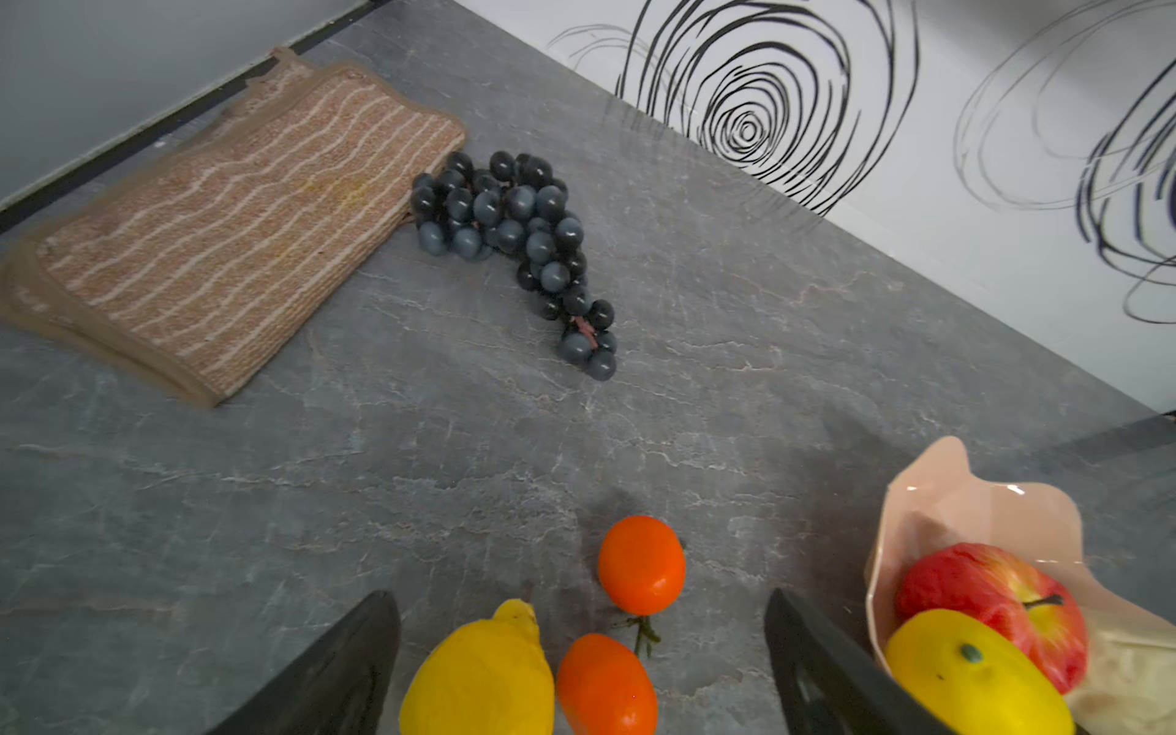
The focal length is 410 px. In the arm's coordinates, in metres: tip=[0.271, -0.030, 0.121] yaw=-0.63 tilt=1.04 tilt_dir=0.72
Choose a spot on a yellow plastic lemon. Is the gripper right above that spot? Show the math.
Yellow plastic lemon: at (478, 675)
Where the gripper would land: (507, 621)
Gap right in the image ~ -0.010 m
Gap up in the image ~ -0.016 m
Image right, in the arm's axes = (cos(yaw), sin(yaw)) = (cos(-0.63), sin(-0.63)) = (0.808, -0.589)
Image up, in the arm's axes = (-sin(yaw), cos(yaw)) = (0.589, 0.808)
Move = gap right * image right + gap up * image up = -0.010 * (0.808, -0.589) + (-0.016) * (0.589, 0.808) = (-0.018, -0.007) m
Goal = tip + move = (0.271, -0.030) + (-0.018, -0.007) = (0.253, -0.037) m
Length of the move = sqrt((-0.018)**2 + (-0.007)**2) = 0.019 m
Lined up (within 0.02 m)? 0.019 < 0.02, so yes
